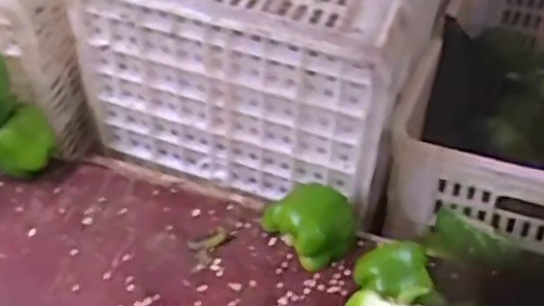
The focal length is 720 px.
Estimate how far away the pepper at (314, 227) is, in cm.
75.6
